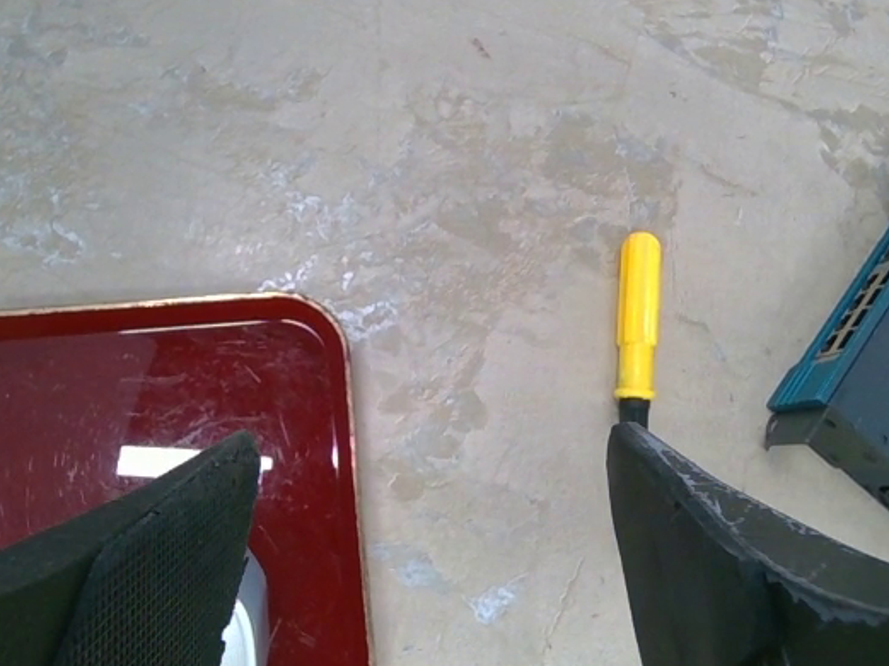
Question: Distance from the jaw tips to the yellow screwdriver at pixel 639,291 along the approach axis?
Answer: Approximately 16.0 centimetres.

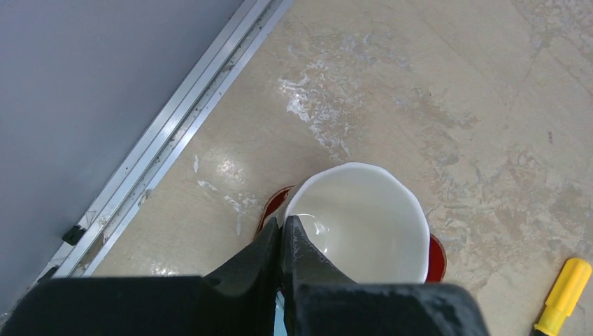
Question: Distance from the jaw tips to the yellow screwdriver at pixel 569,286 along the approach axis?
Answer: Approximately 2.9 centimetres.

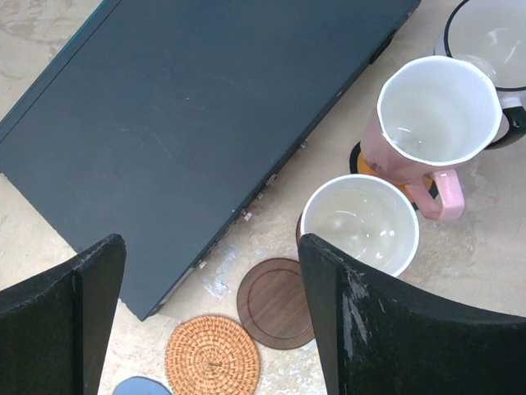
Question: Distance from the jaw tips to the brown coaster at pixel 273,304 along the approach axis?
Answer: Approximately 6.3 centimetres.

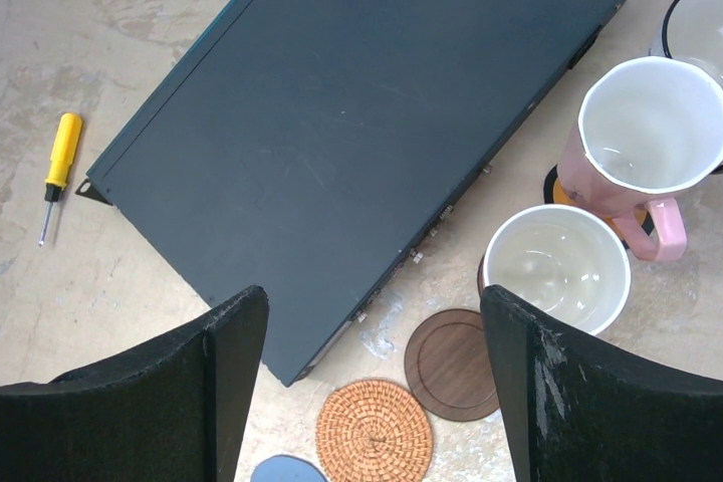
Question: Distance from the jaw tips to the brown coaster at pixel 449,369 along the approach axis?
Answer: Approximately 6.3 centimetres.

